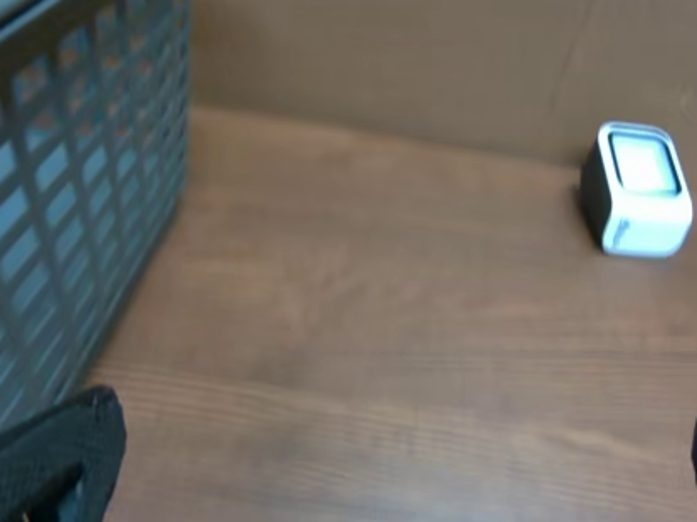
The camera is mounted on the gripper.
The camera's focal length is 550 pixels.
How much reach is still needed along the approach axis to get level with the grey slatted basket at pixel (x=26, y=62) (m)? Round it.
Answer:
approx. 0.14 m
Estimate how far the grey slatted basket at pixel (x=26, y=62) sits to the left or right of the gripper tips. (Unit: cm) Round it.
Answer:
left by 14 cm
